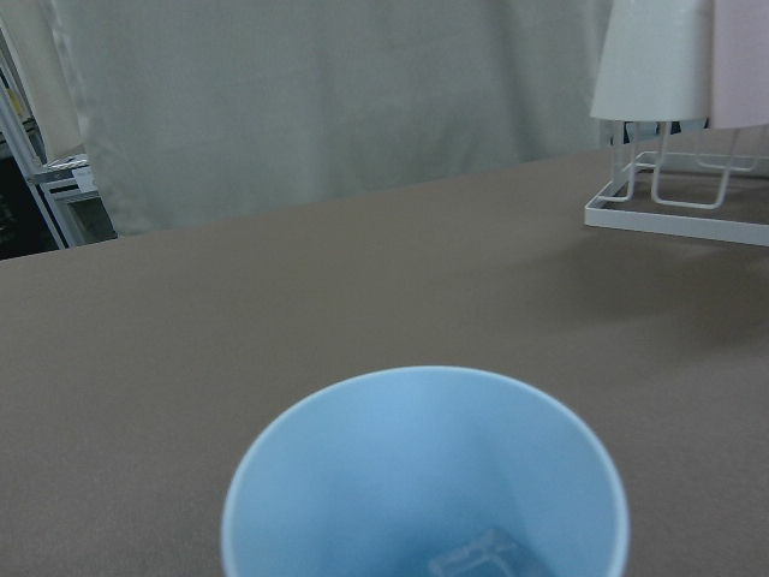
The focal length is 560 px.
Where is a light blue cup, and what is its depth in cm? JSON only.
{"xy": [382, 477], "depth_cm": 17.9}
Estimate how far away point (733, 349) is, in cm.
37.8
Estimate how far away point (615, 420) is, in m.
0.340
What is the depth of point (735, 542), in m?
0.274
